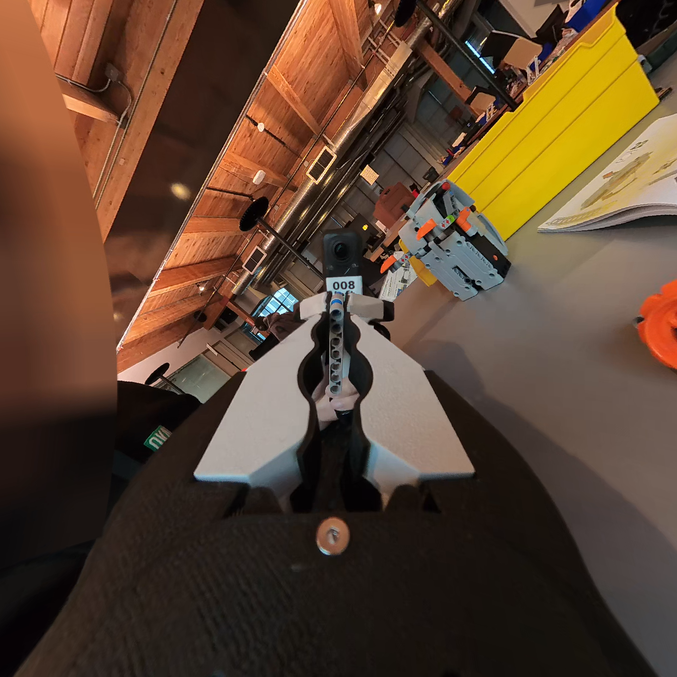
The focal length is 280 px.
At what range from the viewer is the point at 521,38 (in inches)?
94.48

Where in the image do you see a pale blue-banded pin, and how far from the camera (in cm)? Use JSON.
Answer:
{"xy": [336, 302], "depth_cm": 14.8}

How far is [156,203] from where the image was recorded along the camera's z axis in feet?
9.45

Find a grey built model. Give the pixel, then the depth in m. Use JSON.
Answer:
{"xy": [454, 245], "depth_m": 0.293}

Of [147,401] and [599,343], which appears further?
[147,401]

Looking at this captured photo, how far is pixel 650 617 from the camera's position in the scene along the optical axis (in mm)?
79

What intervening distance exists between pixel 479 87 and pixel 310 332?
4.98m

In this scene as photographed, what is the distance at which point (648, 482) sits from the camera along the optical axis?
0.325 feet

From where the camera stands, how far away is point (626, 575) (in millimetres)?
89

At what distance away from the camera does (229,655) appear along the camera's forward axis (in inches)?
1.51

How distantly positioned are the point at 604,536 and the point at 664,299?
0.289 ft

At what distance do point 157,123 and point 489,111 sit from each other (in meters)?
3.75

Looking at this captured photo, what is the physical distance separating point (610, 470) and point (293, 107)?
5.73 metres

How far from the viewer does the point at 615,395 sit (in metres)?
0.13

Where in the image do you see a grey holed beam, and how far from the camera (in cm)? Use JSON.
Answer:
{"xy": [335, 353], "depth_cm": 14.6}

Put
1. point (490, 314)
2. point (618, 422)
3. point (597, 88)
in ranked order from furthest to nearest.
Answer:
point (597, 88) → point (490, 314) → point (618, 422)

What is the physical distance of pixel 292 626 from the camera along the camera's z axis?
0.134 ft

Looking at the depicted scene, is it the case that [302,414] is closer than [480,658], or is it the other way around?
[480,658]

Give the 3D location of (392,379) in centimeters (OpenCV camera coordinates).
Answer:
(1.7, 1.3, 9.1)

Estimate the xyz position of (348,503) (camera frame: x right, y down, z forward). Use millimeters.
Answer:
(7, 115, 198)
